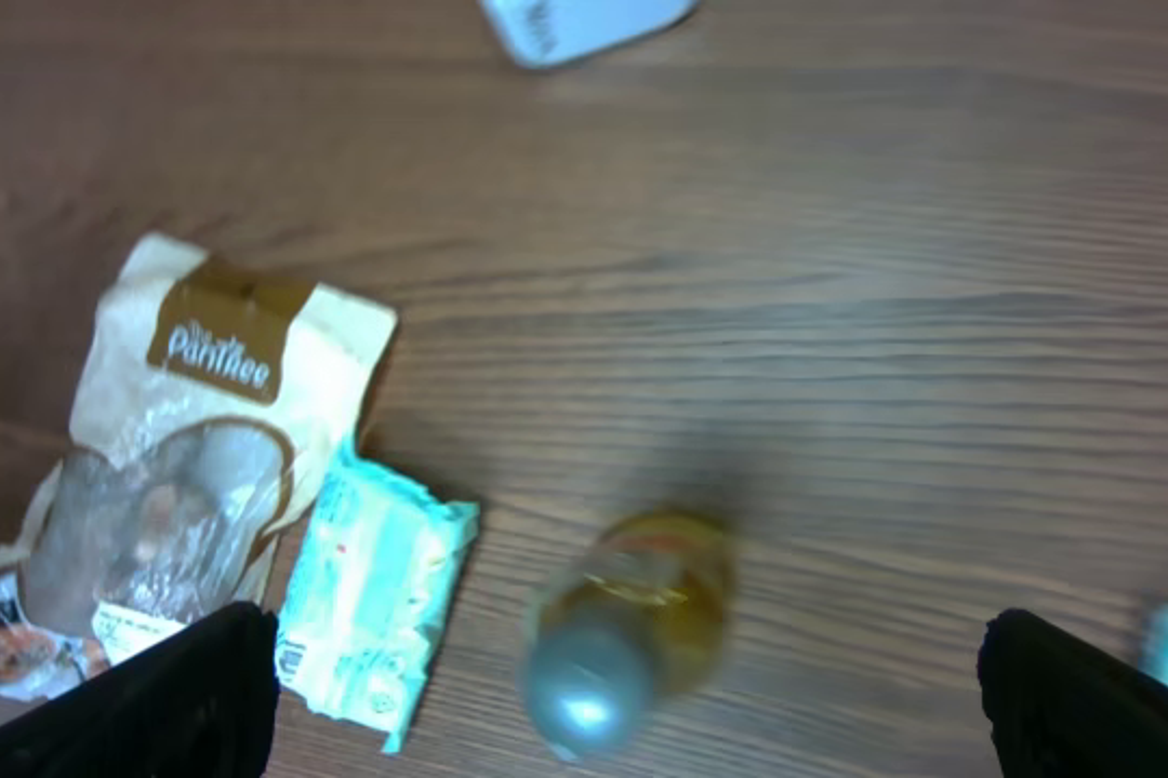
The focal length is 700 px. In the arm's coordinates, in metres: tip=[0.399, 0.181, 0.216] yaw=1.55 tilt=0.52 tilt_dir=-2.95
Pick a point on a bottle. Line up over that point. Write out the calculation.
Bottle: at (626, 619)
Going straight down, the gripper lands at: (706, 504)
Offset right in the image ≈ -0.013 m
Offset up in the image ≈ -0.013 m
Image right, in the arm's axes = (cos(yaw), sin(yaw)) = (cos(1.55), sin(1.55)) = (0.021, 1.000)
Image up, in the arm's axes = (-sin(yaw), cos(yaw)) = (-1.000, 0.021)
Move = offset right × image right + offset up × image up = -0.013 × (0.021, 1.000) + (-0.013) × (-1.000, 0.021) = (0.013, -0.013) m
Target = tip + move = (0.399, 0.181) + (0.013, -0.013) = (0.412, 0.168) m
Distance to move = √(0.013² + (-0.013)²) = 0.018 m
Lined up before moving (within 0.02 m)? 0.018 < 0.02, so yes
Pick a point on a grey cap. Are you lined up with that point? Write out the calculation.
Grey cap: at (593, 673)
Going straight down, the gripper lands at: (706, 504)
Offset right in the image ≈ -0.018 m
Offset up in the image ≈ -0.021 m
Image right, in the arm's axes = (cos(yaw), sin(yaw)) = (cos(1.55), sin(1.55)) = (0.021, 1.000)
Image up, in the arm's axes = (-sin(yaw), cos(yaw)) = (-1.000, 0.021)
Move = offset right × image right + offset up × image up = -0.018 × (0.021, 1.000) + (-0.021) × (-1.000, 0.021) = (0.021, -0.018) m
Target = tip + move = (0.399, 0.181) + (0.021, -0.018) = (0.420, 0.163) m
Distance to move = √(0.021² + (-0.018)²) = 0.028 m
Lined up (within 0.02 m)? 0.028 ≥ 0.02, so no
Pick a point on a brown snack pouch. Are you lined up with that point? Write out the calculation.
Brown snack pouch: at (232, 357)
Going straight down, the gripper lands at: (706, 504)
Offset right in the image ≈ -0.228 m
Offset up in the image ≈ 0.066 m
Image right, in the arm's axes = (cos(yaw), sin(yaw)) = (cos(1.55), sin(1.55)) = (0.021, 1.000)
Image up, in the arm's axes = (-sin(yaw), cos(yaw)) = (-1.000, 0.021)
Move = offset right × image right + offset up × image up = -0.228 × (0.021, 1.000) + 0.066 × (-1.000, 0.021) = (-0.071, -0.227) m
Target = tip + move = (0.399, 0.181) + (-0.071, -0.227) = (0.328, -0.046) m
Distance to move = √((-0.071)² + (-0.227)²) = 0.238 m
Lined up (within 0.02 m)? 0.238 ≥ 0.02, so no
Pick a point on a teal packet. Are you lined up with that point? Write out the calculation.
Teal packet: at (362, 619)
Going straight down, the gripper lands at: (706, 504)
Offset right in the image ≈ -0.152 m
Offset up in the image ≈ -0.052 m
Image right, in the arm's axes = (cos(yaw), sin(yaw)) = (cos(1.55), sin(1.55)) = (0.021, 1.000)
Image up, in the arm's axes = (-sin(yaw), cos(yaw)) = (-1.000, 0.021)
Move = offset right × image right + offset up × image up = -0.152 × (0.021, 1.000) + (-0.052) × (-1.000, 0.021) = (0.049, -0.153) m
Target = tip + move = (0.399, 0.181) + (0.049, -0.153) = (0.448, 0.028) m
Distance to move = √(0.049² + (-0.153)²) = 0.161 m
Lined up (within 0.02 m)? 0.161 ≥ 0.02, so no
